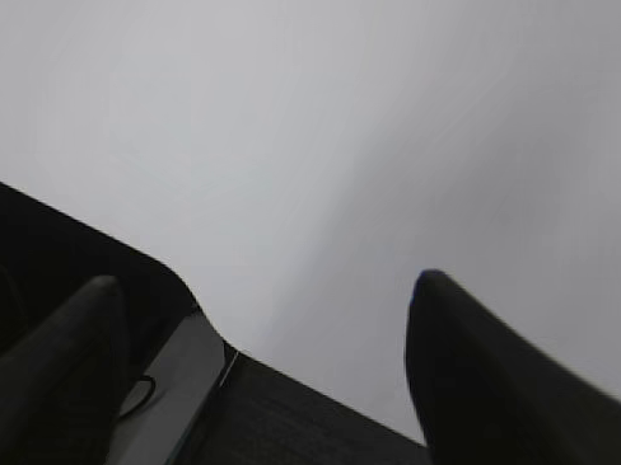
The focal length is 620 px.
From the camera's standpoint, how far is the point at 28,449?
76 millimetres

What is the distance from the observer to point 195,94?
0.992 feet

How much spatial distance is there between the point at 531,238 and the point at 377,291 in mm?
80

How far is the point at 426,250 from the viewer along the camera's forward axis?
319mm

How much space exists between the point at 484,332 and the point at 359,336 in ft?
0.770

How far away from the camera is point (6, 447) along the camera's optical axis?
2.74 inches

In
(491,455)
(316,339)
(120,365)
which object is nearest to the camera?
(491,455)

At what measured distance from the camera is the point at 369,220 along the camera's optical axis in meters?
0.316

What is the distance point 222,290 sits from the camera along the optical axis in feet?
1.058

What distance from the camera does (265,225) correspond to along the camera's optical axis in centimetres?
31.6

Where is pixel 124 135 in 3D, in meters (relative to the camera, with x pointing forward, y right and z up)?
(0.306, -0.093, 0.049)

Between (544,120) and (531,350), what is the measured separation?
24.0 centimetres

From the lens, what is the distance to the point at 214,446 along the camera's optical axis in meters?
1.058

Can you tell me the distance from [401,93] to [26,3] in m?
0.187

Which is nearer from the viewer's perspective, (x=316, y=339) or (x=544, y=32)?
(x=544, y=32)

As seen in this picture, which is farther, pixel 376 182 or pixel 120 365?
pixel 376 182

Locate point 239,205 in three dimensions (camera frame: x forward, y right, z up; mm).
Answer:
(314, -36, 14)

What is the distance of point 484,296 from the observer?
12.77 inches

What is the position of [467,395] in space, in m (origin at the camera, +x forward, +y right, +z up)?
(0.095, 0.023, -0.024)

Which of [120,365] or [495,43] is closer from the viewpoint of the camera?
[120,365]

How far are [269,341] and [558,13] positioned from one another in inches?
8.40

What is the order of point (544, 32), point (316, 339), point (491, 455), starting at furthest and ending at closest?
1. point (316, 339)
2. point (544, 32)
3. point (491, 455)
